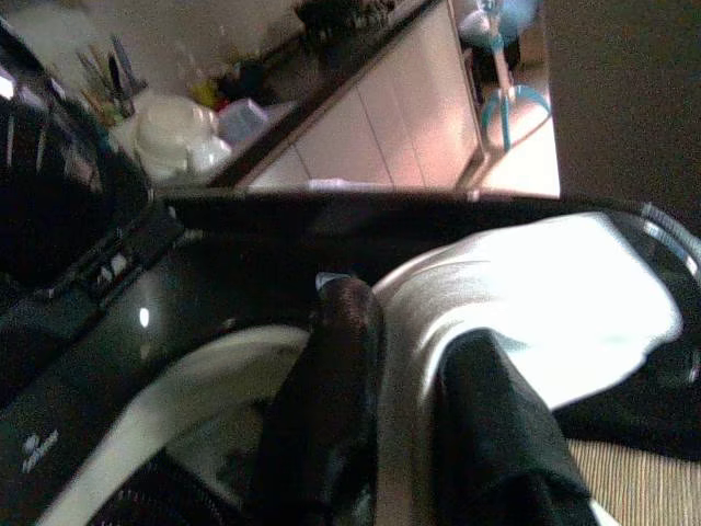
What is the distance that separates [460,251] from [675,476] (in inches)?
5.58

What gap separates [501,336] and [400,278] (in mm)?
24

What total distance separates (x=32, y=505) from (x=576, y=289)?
406mm

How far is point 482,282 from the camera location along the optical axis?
0.091 meters

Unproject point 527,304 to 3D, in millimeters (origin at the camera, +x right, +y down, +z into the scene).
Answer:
(36, 9, 94)

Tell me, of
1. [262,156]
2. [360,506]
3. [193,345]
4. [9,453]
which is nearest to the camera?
[360,506]

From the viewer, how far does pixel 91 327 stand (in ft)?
1.155

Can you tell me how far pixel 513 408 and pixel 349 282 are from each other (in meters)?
0.038

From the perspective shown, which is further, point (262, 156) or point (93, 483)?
point (262, 156)

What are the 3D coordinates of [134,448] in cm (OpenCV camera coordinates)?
(-20.0, 16.9, 40.2)

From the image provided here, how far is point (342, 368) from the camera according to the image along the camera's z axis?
0.064 meters

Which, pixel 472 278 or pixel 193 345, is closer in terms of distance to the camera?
pixel 472 278

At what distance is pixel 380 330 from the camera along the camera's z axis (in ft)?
0.253

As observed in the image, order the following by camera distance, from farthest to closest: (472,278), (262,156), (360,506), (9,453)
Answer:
1. (262,156)
2. (9,453)
3. (472,278)
4. (360,506)

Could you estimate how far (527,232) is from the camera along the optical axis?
0.121 meters

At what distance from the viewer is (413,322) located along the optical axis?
0.078 meters

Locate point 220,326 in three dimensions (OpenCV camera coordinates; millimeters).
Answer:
(-121, 57, 402)

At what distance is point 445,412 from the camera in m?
0.066

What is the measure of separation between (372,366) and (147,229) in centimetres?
35.4

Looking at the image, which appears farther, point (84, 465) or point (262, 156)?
point (262, 156)

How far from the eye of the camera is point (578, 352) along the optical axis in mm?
105

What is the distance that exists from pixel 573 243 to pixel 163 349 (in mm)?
378

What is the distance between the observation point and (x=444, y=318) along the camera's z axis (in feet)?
0.248
